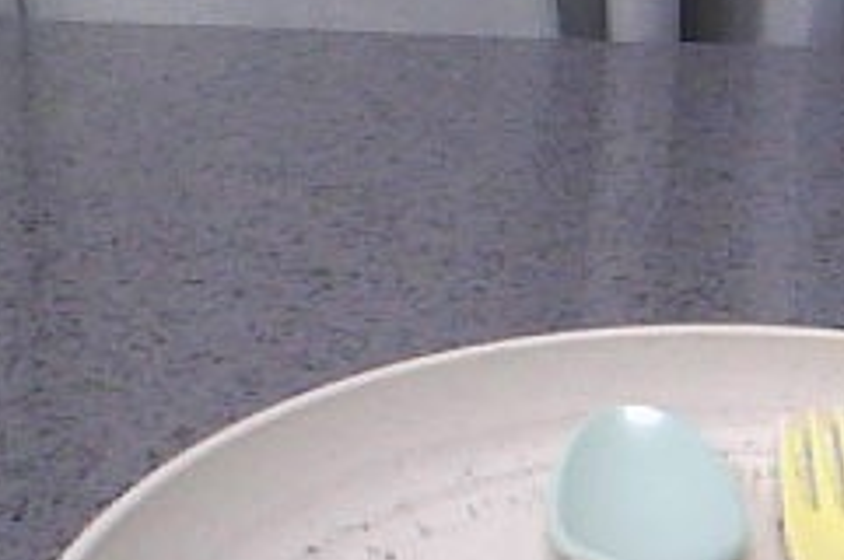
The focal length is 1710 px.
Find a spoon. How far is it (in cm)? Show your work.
Position in the image: (649, 512)
Edge pixels: (569, 558), (737, 558)
Size in the image = 737 − 569 = 168 px
Physical size ≈ 2.8 cm
Depth = focal length × physical size ÷ size in the image = 1710 × 2.8 ÷ 168 = 28.5 cm
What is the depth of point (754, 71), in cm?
59.8
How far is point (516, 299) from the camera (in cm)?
40.4
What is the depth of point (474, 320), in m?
0.390
